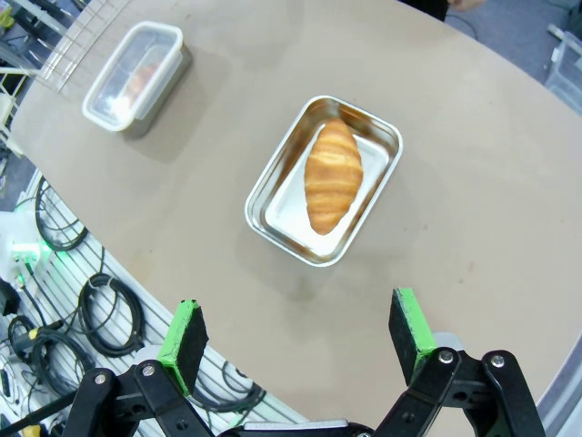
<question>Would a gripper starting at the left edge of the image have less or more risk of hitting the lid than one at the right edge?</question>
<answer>More</answer>
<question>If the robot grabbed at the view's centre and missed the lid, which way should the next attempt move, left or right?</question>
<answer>Left</answer>
